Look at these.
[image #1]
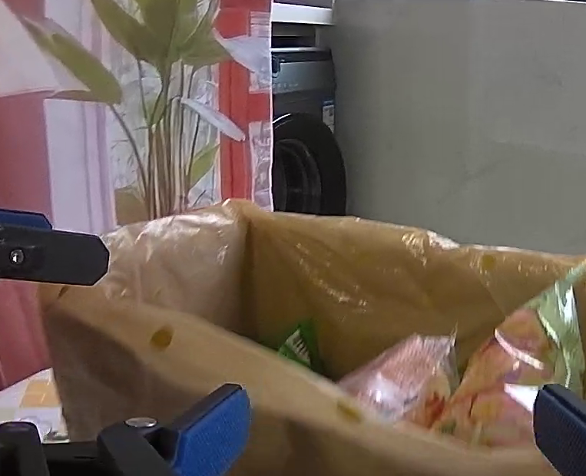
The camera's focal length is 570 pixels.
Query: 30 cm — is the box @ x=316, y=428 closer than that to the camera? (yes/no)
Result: yes
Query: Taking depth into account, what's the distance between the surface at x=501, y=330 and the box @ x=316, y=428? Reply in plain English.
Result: 12 cm
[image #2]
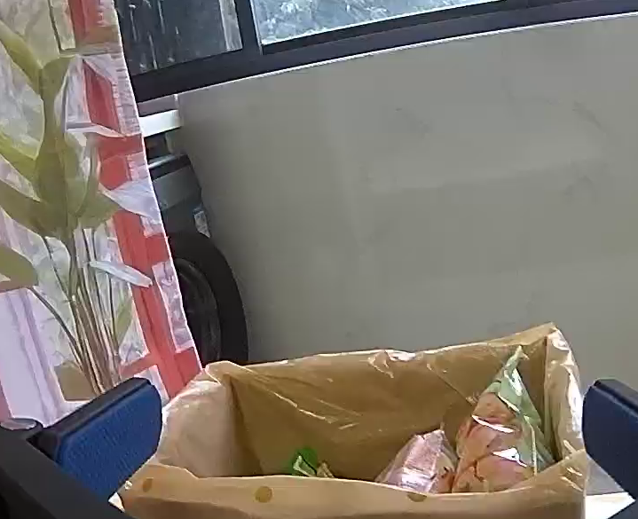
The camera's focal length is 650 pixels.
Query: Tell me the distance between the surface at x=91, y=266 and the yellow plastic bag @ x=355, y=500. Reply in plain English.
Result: approx 62 cm
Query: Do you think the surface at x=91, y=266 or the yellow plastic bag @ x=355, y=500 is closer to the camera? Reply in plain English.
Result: The yellow plastic bag @ x=355, y=500, by the look of it.
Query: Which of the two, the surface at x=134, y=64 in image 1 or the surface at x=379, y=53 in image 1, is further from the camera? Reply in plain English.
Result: Farther: the surface at x=379, y=53 in image 1
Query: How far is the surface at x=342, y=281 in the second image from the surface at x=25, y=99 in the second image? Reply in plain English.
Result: My estimate is 105 cm.
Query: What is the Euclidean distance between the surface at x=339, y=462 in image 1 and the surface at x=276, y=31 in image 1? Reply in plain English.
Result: Looks like 128 cm.
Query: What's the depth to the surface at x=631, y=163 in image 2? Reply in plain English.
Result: Roughly 143 cm.
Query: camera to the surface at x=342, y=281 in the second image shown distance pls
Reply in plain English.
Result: Around 168 cm.
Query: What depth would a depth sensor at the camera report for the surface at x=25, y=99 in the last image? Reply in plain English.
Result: Close to 76 cm.
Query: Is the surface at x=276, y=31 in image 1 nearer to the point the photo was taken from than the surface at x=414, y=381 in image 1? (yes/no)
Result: no
